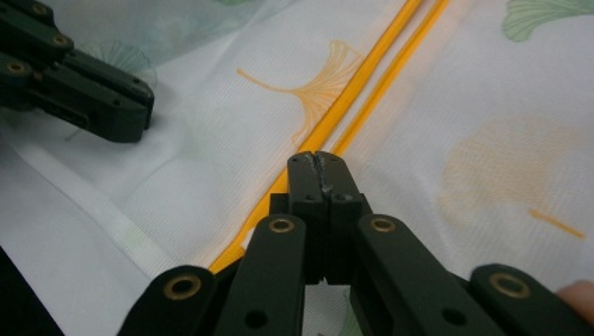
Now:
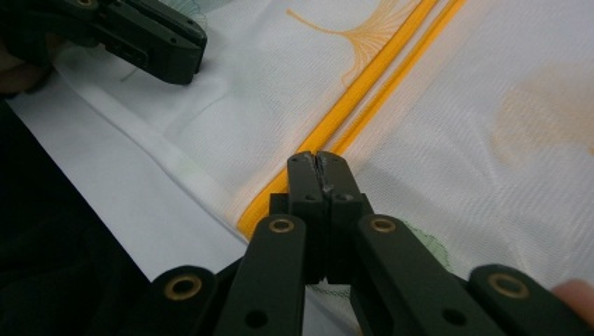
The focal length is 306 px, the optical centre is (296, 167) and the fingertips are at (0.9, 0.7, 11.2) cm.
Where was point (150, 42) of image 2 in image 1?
[91, 105]
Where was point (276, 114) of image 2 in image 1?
[229, 174]
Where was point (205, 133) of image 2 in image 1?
[154, 197]
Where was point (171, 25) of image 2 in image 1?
[115, 86]
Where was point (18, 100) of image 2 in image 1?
out of view
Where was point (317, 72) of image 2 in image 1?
[268, 130]
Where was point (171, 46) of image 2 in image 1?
[114, 109]
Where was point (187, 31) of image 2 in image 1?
[132, 91]
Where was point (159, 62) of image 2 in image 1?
[102, 124]
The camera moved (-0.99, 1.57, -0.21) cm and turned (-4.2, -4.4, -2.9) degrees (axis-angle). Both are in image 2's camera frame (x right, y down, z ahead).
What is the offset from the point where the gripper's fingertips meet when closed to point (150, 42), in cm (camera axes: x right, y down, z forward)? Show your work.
In image 1: (91, 105)
Lens distortion: small
With the camera's turn undone = (91, 105) rotated by (4.2, 4.4, 2.9) degrees = (124, 75)
Shift in y = 75 - 42 = 33 px
Pixels from centre = 75 - 167 = -92 px
Depth = (focal length · move down - pixels from centre · move ahead) / shift = (306 · 1.57 - (-92) · (-0.21)) / 33 = (480.42 - 19.32) / 33 = 461.1 / 33 = 14.0 cm
Right of the camera = (x - centre x) · depth / focal length = (150 - 296) · 14.0 / 306 = -6.7 cm
Down from the camera = (y - centre y) · depth / focal length = (42 - 167) · 14.0 / 306 = -5.7 cm
From the fingertips = (right, down, depth) - fingertips = (-6.7, -5.7, 14.0) - (0.9, 0.7, 11.2) = (-7.6, -6.4, 2.8) cm
Is that point where the fingertips would close? no
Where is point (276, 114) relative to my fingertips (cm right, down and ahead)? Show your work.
In image 1: (229, 174)
Lens distortion: small
With the camera's turn undone = (229, 174) rotated by (4.2, 4.4, 2.9) degrees = (253, 149)
Shift in y = 149 - 114 = 35 px
Pixels from centre = 149 - 167 = -18 px
Depth = (focal length · move down - pixels from centre · move ahead) / shift = (306 · 1.57 - (-18) · (-0.21)) / 35 = (480.42 - 3.78) / 35 = 476.64 / 35 = 13.6 cm
Right of the camera = (x - centre x) · depth / focal length = (276 - 296) · 13.6 / 306 = -0.9 cm
Down from the camera = (y - centre y) · depth / focal length = (114 - 167) · 13.6 / 306 = -2.4 cm
From the fingertips = (right, down, depth) - fingertips = (-0.9, -2.4, 13.6) - (0.9, 0.7, 11.2) = (-1.8, -3.1, 2.4) cm
Is that point where the fingertips would close? no
